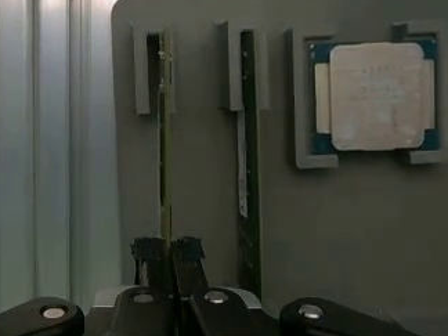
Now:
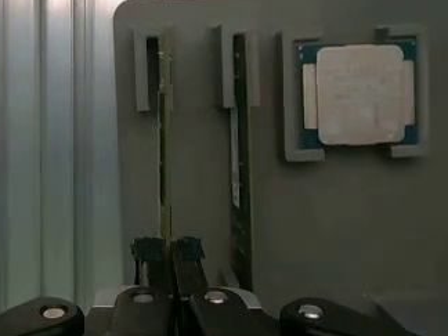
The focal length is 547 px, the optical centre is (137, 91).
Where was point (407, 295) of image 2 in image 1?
[425, 310]
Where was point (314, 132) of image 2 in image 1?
[327, 136]
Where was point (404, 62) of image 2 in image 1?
[424, 62]
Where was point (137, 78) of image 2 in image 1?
[137, 78]
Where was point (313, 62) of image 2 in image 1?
[326, 62]
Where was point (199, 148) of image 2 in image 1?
[204, 154]
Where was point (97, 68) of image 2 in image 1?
[94, 68]
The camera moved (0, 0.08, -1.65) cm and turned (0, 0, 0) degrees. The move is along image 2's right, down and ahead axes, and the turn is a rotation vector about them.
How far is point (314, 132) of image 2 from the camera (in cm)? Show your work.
Match in image 1: (327, 136)
Lens distortion: small
Corrected for the turn = (327, 136) rotated by (0, 0, 0) degrees = (327, 136)
Parallax in x = 327 − 314 = 13 px
Pixels from centre = 327 − 137 = 190 px
Depth = (focal length × move right − pixels from centre × move ahead) / parallax = (547 × 0 − 190 × (-1.65)) / 13 = (0 − (-313.5)) / 13 = 313.5 / 13 = 24.1 cm
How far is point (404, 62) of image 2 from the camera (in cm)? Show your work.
Match in image 1: (424, 62)
Lens distortion: small
Corrected for the turn = (424, 62) rotated by (0, 0, 0) degrees = (424, 62)
Parallax in x = 424 − 404 = 20 px
Pixels from centre = 424 − 137 = 287 px
Depth = (focal length × move right − pixels from centre × move ahead) / parallax = (547 × 0 − 287 × (-1.65)) / 20 = (0 − (-473.55)) / 20 = 473.55 / 20 = 23.7 cm
